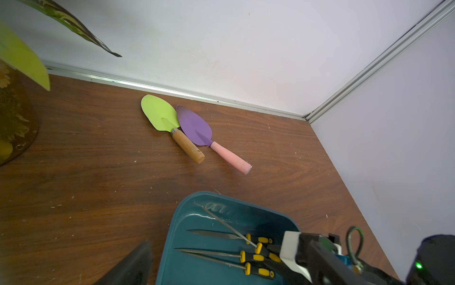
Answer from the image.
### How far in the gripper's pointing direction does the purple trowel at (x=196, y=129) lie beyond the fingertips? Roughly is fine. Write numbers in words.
Thirty centimetres

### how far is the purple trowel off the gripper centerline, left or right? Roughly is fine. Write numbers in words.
Left seven centimetres

